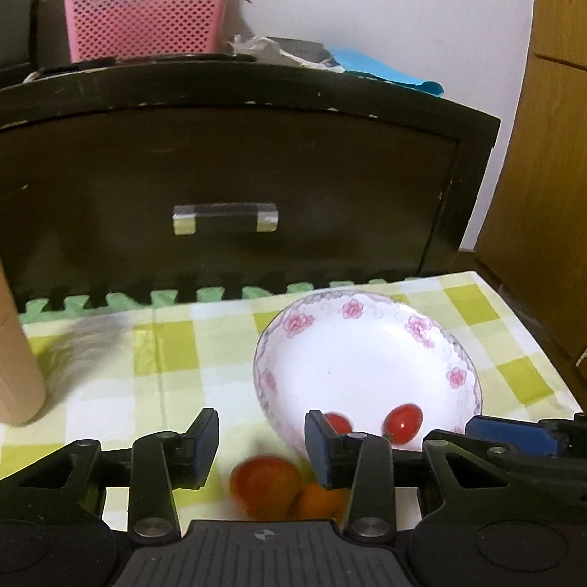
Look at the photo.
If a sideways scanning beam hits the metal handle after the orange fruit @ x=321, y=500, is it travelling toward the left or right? left
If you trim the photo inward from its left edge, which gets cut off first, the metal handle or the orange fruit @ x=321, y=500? the metal handle
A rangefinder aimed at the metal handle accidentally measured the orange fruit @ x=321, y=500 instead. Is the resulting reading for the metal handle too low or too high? too low
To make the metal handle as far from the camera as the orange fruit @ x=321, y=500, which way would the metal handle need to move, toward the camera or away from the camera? toward the camera
